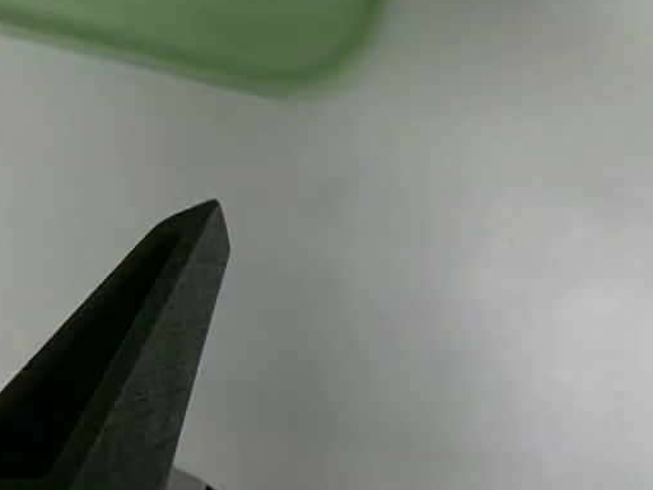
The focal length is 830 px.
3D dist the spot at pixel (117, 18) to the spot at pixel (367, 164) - 93 mm
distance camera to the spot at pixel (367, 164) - 280 mm
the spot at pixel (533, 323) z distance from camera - 281 mm
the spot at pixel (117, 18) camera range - 284 mm
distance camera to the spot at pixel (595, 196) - 269 mm
